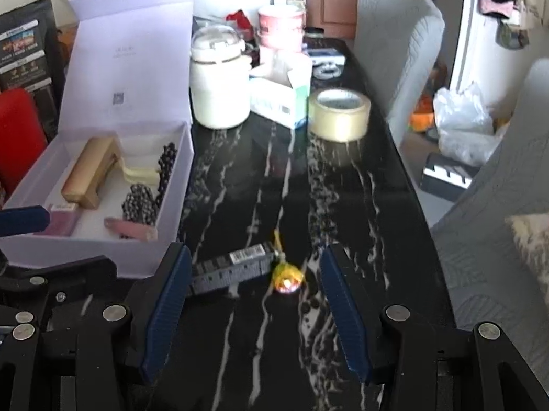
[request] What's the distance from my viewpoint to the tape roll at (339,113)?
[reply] Roughly 47.3 cm from the viewpoint.
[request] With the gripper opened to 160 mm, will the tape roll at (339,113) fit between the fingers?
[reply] Yes.
